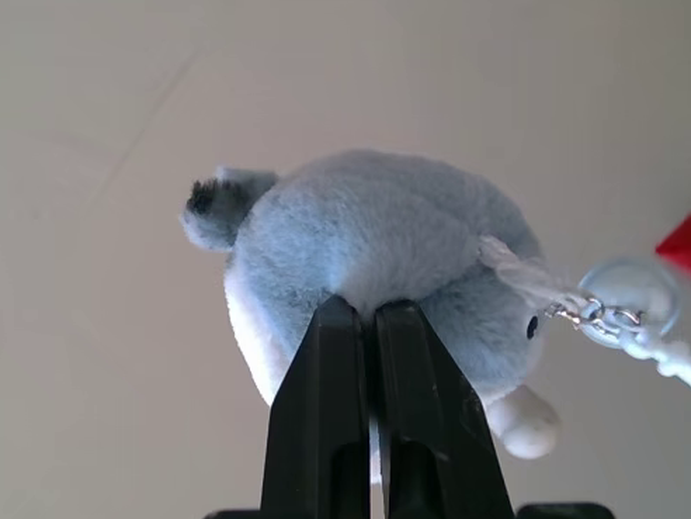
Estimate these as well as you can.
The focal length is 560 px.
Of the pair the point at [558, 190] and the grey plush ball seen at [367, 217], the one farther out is the point at [558, 190].
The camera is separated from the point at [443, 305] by 120 mm.
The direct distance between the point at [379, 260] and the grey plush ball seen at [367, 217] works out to 10 mm.
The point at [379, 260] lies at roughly 115 mm from the camera.
